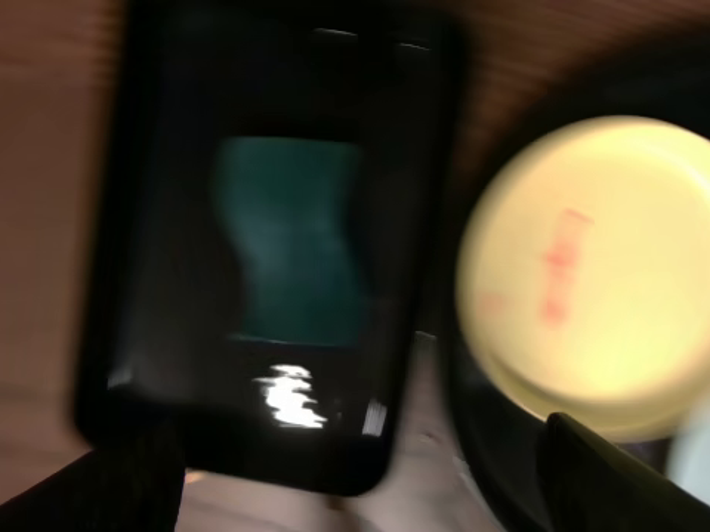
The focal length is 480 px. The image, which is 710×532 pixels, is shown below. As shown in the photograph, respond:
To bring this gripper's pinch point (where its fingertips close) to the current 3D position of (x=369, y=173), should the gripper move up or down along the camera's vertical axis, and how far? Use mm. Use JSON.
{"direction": "up", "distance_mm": 89}

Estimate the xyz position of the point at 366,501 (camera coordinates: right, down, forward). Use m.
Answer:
(0.007, 0.156, 0.316)

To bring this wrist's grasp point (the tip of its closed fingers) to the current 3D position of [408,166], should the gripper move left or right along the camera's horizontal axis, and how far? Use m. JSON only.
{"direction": "right", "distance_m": 0.032}

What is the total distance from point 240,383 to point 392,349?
99mm

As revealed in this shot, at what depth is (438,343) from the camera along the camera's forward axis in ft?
0.989

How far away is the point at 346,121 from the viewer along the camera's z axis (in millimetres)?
286

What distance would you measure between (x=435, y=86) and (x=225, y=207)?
14.3 centimetres

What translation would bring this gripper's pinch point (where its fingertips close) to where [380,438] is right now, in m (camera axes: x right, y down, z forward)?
(0.016, 0.077, 0.214)

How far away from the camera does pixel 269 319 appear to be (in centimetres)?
27.2

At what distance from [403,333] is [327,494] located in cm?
11.9

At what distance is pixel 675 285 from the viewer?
0.965 feet

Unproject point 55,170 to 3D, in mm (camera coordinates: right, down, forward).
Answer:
(-180, -57, 290)

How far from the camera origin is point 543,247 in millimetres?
291

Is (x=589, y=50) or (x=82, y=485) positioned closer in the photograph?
(x=82, y=485)

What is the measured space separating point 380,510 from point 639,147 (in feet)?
0.908

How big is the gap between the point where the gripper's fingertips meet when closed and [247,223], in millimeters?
191

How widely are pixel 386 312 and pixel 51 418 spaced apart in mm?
226

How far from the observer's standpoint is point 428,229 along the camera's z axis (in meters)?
0.294

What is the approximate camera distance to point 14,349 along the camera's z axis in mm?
303

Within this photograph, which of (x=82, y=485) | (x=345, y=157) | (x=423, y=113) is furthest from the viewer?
(x=423, y=113)

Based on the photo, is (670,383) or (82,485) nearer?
(82,485)

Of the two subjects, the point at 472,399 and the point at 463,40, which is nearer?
the point at 463,40

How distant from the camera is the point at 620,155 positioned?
10.87 inches

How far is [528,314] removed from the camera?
296 millimetres

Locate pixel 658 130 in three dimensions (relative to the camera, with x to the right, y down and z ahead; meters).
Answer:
(0.170, -0.075, 0.263)

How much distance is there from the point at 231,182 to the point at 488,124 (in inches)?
6.10

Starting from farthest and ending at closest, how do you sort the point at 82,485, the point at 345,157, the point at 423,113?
1. the point at 423,113
2. the point at 345,157
3. the point at 82,485
